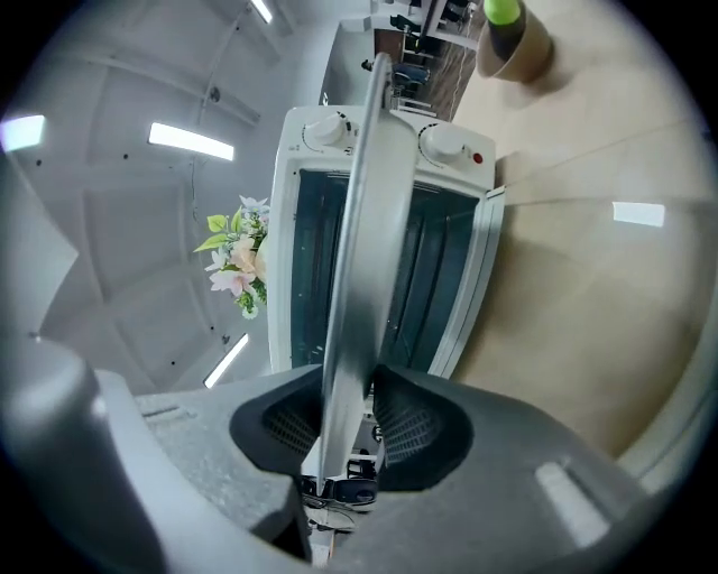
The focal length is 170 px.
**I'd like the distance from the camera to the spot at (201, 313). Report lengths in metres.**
2.508

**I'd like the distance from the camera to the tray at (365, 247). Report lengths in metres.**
0.061

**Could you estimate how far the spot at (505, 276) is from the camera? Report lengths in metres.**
0.148

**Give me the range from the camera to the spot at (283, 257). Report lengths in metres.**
0.194

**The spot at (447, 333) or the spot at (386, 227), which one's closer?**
spot at (386, 227)

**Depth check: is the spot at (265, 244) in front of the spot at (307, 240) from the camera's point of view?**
No.

